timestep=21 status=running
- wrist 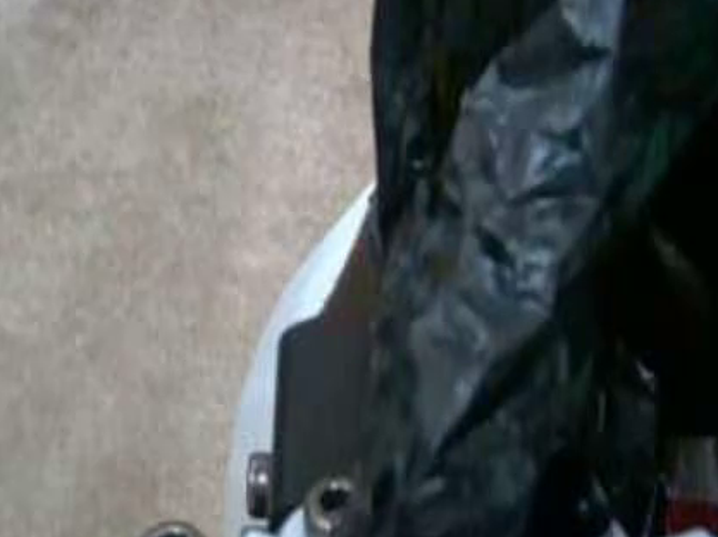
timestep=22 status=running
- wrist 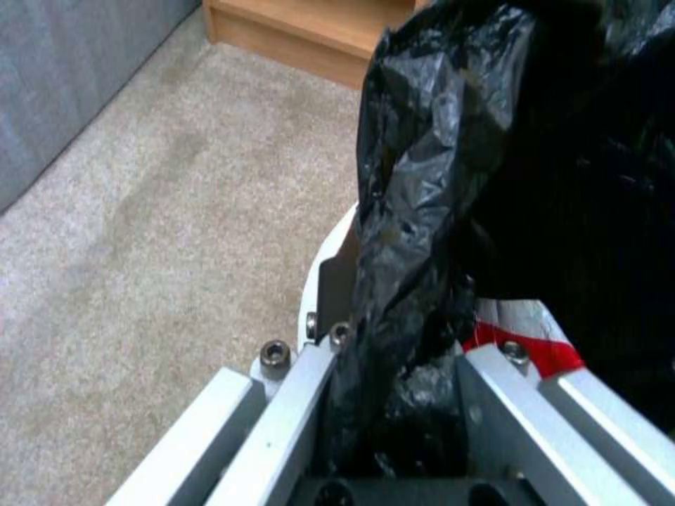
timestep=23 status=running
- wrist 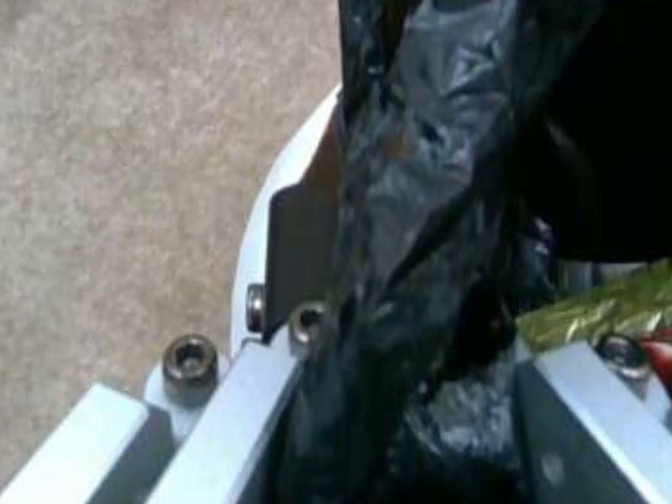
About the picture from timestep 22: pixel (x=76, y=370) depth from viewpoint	362 millimetres
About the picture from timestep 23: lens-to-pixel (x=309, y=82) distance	516 millimetres
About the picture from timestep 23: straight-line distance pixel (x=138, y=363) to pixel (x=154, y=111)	159 millimetres
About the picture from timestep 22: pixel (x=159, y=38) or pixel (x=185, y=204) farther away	Pixel (x=159, y=38)
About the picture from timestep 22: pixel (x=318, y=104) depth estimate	598 millimetres
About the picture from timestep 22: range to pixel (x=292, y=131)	561 millimetres
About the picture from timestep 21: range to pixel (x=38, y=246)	533 millimetres
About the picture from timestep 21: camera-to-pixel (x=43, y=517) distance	434 millimetres
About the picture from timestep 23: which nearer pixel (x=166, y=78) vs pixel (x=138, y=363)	Pixel (x=138, y=363)
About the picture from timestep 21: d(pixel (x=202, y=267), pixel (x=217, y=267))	10 millimetres
